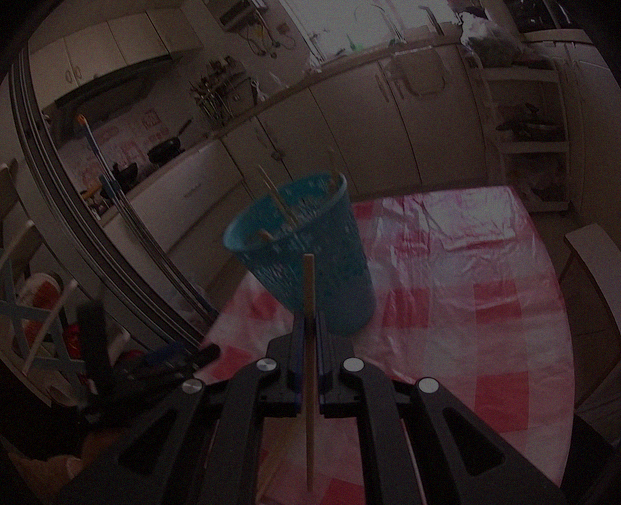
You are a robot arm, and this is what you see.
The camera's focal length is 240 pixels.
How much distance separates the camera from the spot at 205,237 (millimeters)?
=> 1301 mm
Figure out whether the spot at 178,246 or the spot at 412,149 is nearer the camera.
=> The spot at 412,149
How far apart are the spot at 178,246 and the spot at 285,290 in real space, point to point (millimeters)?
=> 1161 mm
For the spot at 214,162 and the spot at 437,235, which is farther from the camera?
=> The spot at 214,162
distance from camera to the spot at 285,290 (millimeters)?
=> 214 mm
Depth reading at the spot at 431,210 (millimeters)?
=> 359 mm
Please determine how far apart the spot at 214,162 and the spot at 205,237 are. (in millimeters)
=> 472 mm
